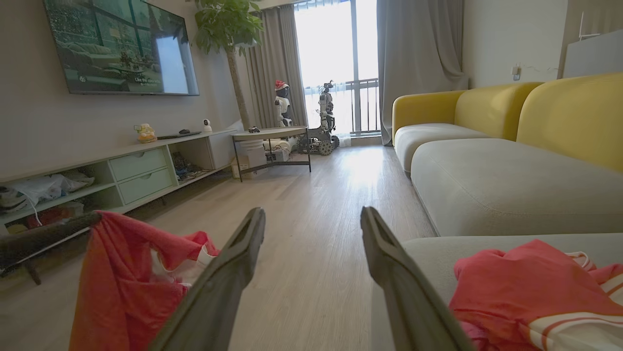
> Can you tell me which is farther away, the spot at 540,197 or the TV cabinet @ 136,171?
That's the TV cabinet @ 136,171.
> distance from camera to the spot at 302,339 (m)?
The spot at 302,339 sits about 0.69 m away.
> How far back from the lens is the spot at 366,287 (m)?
Roughly 0.86 m.
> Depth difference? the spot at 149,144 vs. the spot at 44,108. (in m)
My estimate is 0.40 m.
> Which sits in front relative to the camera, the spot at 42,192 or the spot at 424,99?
Closer: the spot at 42,192
